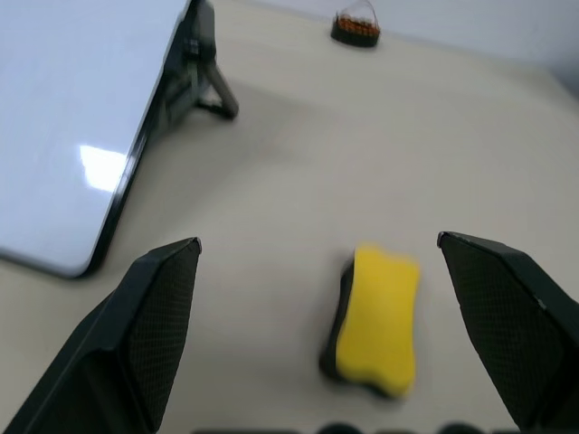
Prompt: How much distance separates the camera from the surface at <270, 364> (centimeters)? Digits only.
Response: 15.7

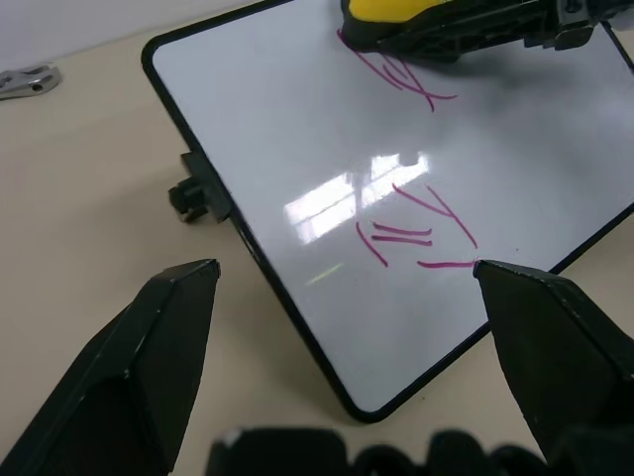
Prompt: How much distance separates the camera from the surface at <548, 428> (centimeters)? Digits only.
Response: 7.3

